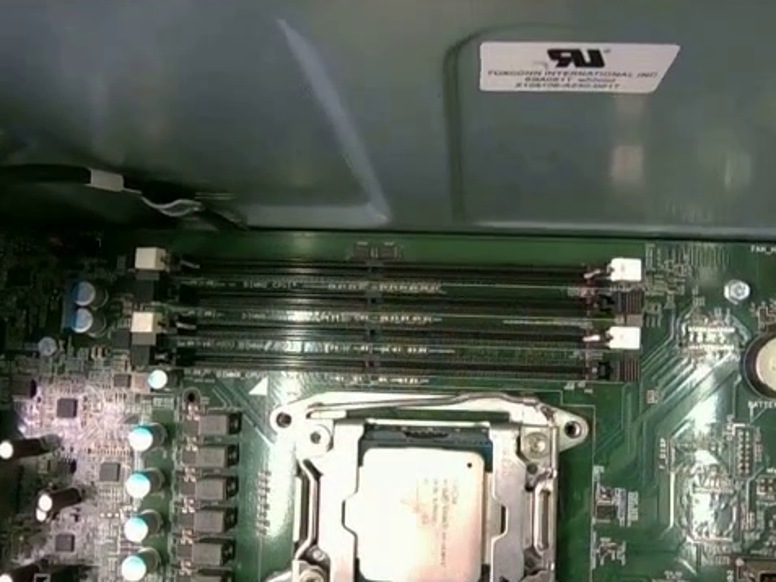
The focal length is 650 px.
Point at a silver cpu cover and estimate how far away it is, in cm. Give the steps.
Pixel: (404, 514)
Edges: (296, 509), (555, 513)
Size in the image = √((555 - 296)² + (513 - 509)²) = 259 px
Physical size ≈ 8.2 cm
Distance = focal length × physical size / size in the image = 650 × 8.2 / 259 = 20.6 cm
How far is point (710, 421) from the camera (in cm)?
20.7
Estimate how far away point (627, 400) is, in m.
0.21
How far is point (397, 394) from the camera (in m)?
0.21
